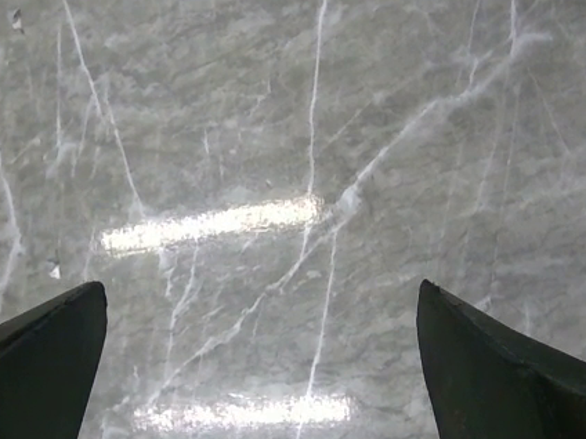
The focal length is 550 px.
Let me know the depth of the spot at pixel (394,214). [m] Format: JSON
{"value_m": 0.346}

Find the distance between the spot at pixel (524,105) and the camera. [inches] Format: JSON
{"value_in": 12.8}

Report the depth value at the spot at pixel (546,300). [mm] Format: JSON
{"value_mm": 324}

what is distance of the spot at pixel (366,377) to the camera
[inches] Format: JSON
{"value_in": 13.8}

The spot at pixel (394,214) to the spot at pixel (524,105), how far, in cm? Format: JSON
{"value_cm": 9.9}

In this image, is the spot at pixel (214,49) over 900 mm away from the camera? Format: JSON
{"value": false}

